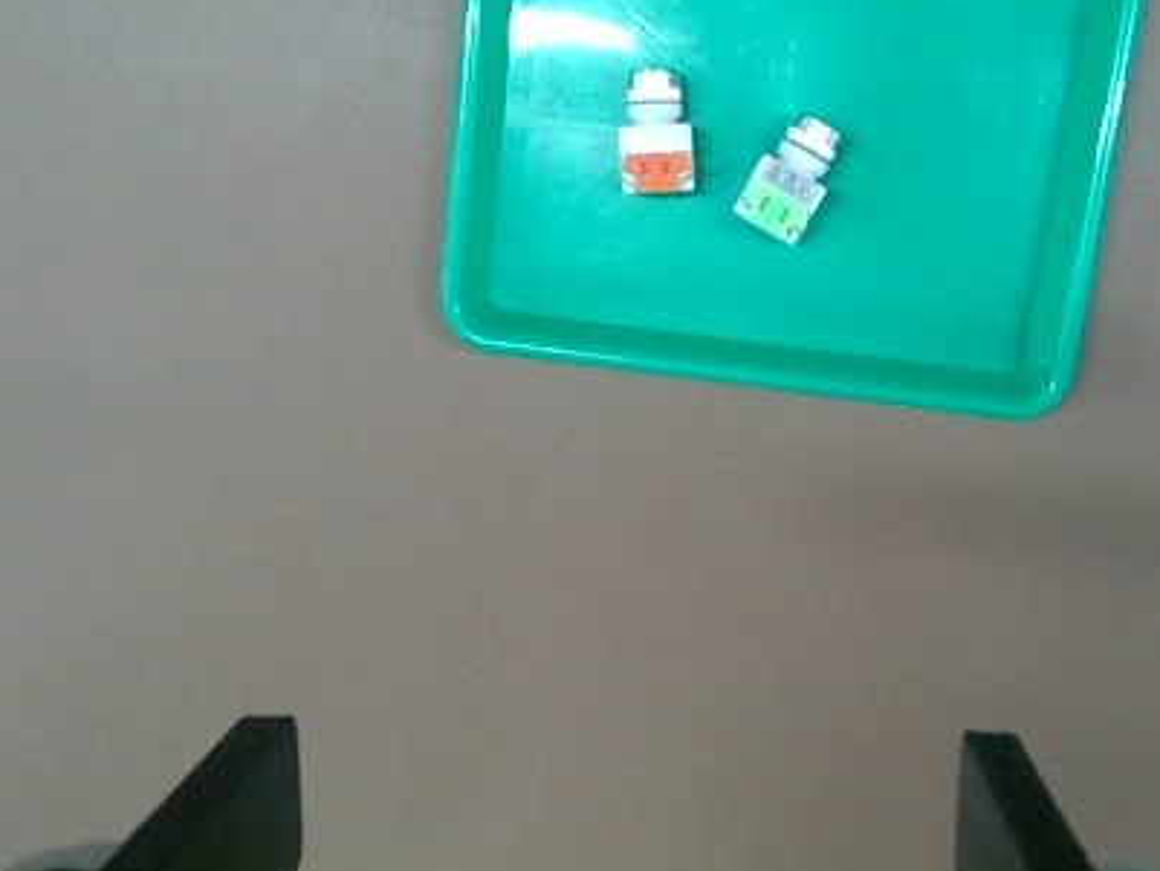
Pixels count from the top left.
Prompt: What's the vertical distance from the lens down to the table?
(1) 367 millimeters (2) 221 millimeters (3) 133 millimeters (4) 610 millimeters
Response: 4

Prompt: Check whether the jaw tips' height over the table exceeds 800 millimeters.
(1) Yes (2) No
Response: 2

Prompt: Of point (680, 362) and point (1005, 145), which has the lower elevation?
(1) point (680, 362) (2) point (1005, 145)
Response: 2

